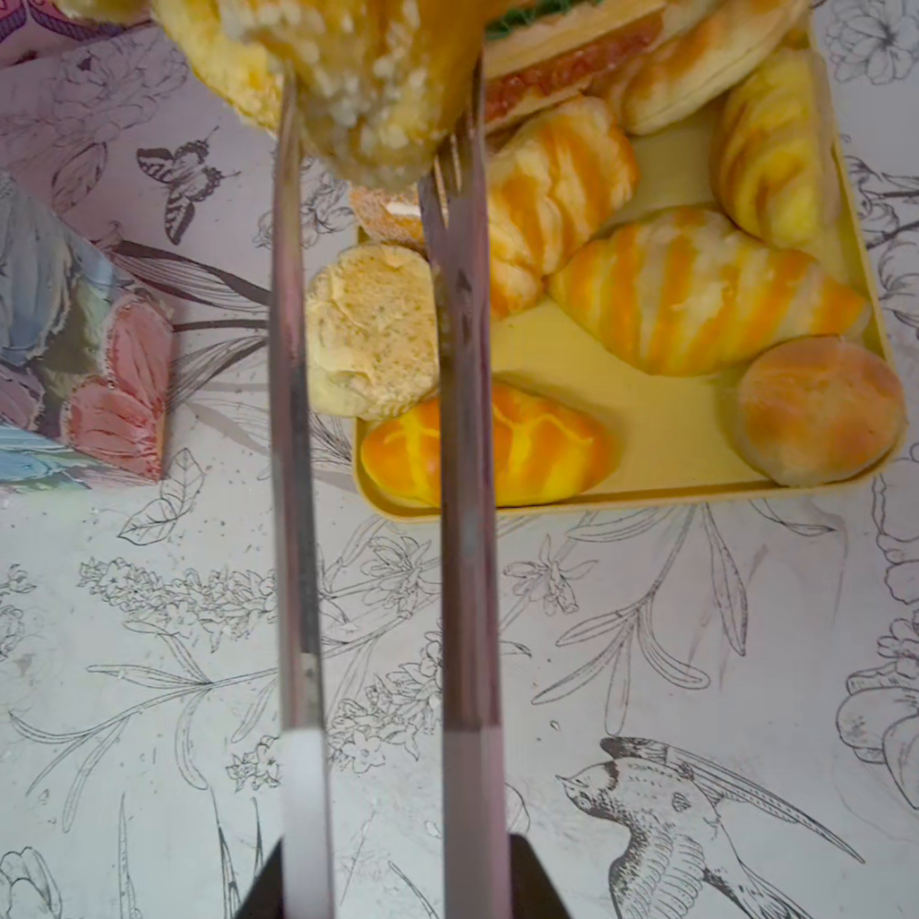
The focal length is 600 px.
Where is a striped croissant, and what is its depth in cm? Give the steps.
Location: (706, 289)
Opposite edges: (680, 207), (726, 366)
Size in the image = sqrt((726 - 680)**2 + (366 - 207)**2) = 166 px
Physical size ~ 7.6 cm
Distance = focal length * physical size / size in the image = 600 * 7.6 / 166 = 27.5 cm
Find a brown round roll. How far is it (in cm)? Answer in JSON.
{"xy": [818, 409], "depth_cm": 26.3}
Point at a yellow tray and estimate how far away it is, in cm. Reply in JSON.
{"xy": [631, 497], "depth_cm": 30.2}
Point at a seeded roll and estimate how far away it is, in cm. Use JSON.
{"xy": [370, 331], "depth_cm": 30.5}
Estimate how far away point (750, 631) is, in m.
0.28
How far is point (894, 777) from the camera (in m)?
0.26
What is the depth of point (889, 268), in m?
0.31
